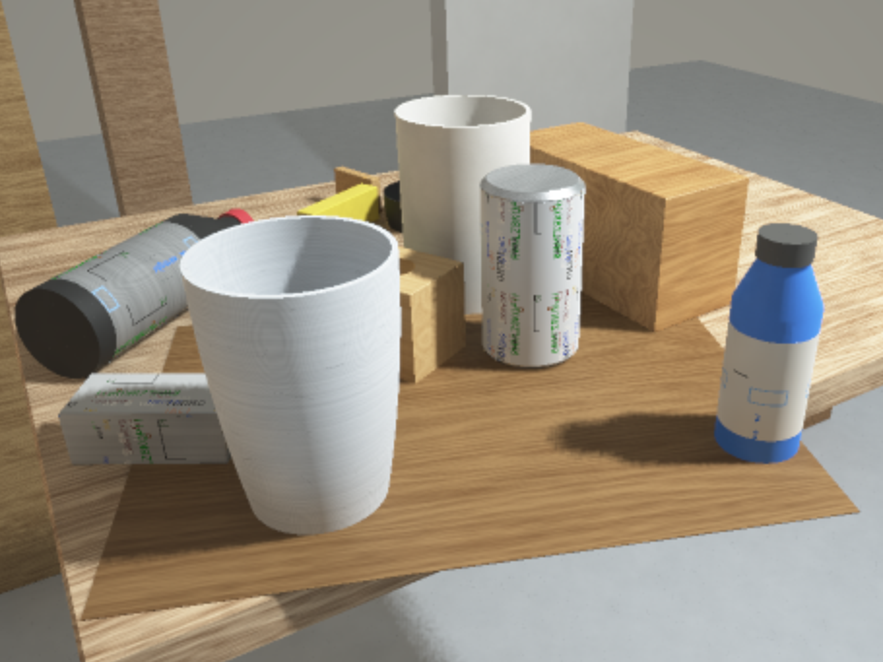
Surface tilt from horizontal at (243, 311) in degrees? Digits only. 89
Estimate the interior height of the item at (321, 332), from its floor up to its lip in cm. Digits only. 12.9
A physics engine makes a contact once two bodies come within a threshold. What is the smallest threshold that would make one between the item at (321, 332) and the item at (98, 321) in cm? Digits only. 14.5
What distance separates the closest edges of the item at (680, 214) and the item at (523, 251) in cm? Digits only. 5.2
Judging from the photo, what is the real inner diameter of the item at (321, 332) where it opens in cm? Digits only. 9.1
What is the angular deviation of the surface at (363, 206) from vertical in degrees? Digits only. 1
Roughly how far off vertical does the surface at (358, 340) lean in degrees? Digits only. 3
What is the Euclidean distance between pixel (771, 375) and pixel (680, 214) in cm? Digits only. 16.6
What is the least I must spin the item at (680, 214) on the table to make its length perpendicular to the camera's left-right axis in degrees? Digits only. 30
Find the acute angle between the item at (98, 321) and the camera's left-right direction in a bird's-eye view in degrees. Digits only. 68
